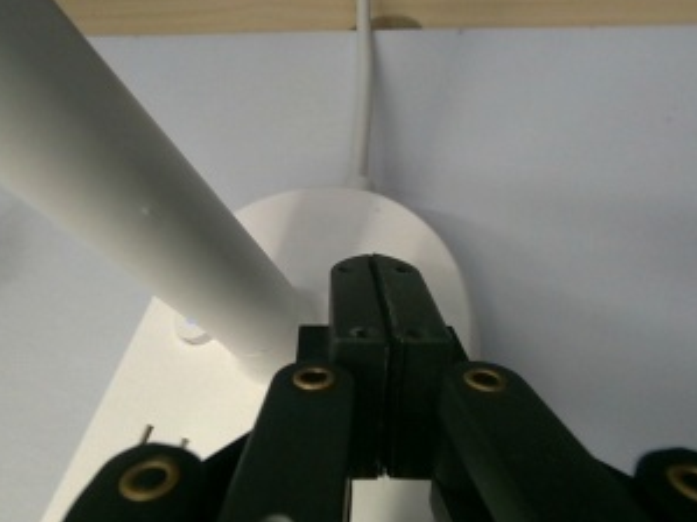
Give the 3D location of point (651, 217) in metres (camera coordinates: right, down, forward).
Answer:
(0.088, -0.013, 0.152)

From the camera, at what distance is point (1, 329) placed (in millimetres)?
211

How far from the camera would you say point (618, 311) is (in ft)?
0.467

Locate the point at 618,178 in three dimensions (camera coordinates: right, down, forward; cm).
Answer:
(8.3, -2.6, 16.1)

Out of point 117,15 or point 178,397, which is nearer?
point 178,397

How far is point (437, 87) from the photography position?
0.202 m

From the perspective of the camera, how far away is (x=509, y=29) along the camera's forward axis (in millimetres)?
205

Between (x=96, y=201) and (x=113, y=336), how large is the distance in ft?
0.451

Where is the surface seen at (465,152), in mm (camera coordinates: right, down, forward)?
(41, -39, 183)

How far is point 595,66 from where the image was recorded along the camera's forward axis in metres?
0.183

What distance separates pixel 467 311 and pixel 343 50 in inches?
5.98

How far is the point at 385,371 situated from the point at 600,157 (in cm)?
12.7

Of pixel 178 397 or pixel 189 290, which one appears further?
pixel 178 397

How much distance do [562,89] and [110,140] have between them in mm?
165

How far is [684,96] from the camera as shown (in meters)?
0.167

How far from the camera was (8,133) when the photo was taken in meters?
0.058

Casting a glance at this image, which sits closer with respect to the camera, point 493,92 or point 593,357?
point 593,357

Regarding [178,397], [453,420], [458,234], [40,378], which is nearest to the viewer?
[453,420]

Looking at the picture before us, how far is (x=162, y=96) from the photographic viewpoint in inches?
10.05

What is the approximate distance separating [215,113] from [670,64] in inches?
7.11

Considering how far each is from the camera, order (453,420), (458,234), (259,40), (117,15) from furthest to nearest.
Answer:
(117,15), (259,40), (458,234), (453,420)

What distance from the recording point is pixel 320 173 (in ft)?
0.645

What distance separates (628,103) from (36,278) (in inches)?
9.65
